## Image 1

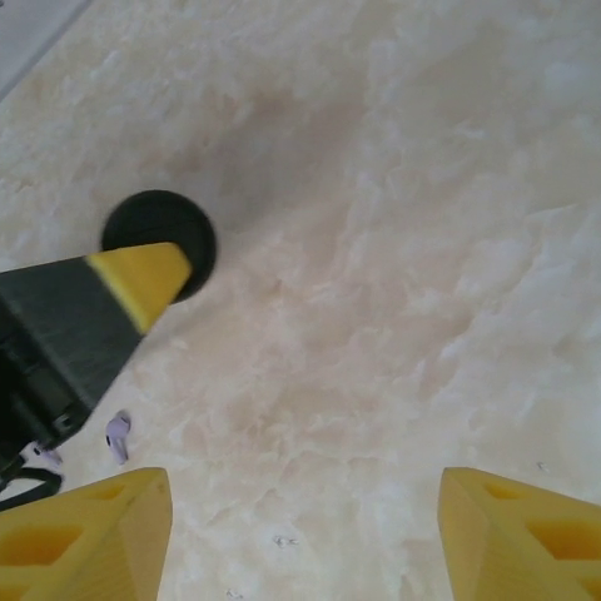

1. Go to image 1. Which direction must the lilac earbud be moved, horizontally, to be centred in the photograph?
right
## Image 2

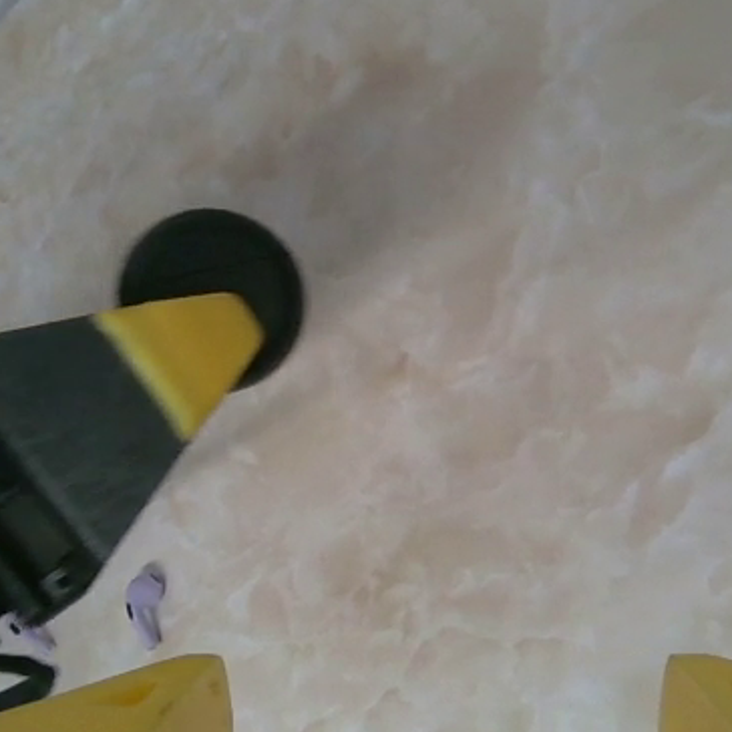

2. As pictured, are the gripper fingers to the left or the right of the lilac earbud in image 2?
right
